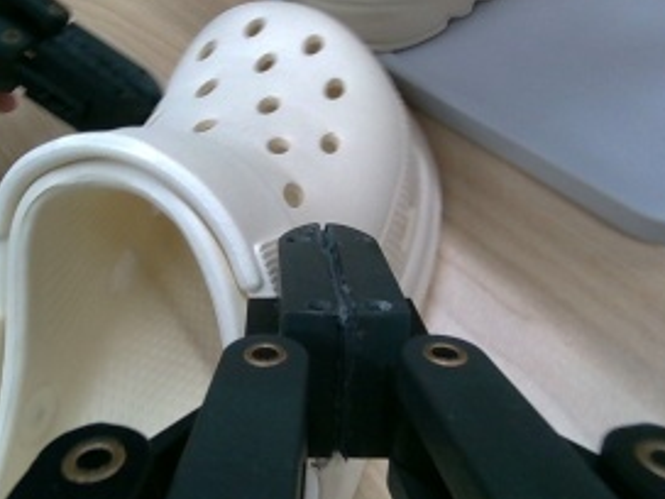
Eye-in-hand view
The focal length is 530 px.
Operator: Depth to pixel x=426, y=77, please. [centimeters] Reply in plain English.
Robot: Looking through the camera, pixel x=426, y=77 is about 23.4 cm away.
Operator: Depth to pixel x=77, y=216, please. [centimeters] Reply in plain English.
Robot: Looking through the camera, pixel x=77, y=216 is about 13.9 cm away.
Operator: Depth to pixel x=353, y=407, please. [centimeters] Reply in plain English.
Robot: Looking through the camera, pixel x=353, y=407 is about 8.1 cm away.
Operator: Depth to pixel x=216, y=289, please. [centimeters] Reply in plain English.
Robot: Looking through the camera, pixel x=216, y=289 is about 10.6 cm away.
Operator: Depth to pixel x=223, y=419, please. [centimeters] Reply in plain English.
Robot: Looking through the camera, pixel x=223, y=419 is about 6.0 cm away.
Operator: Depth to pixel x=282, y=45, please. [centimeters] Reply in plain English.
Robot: Looking through the camera, pixel x=282, y=45 is about 17.9 cm away.
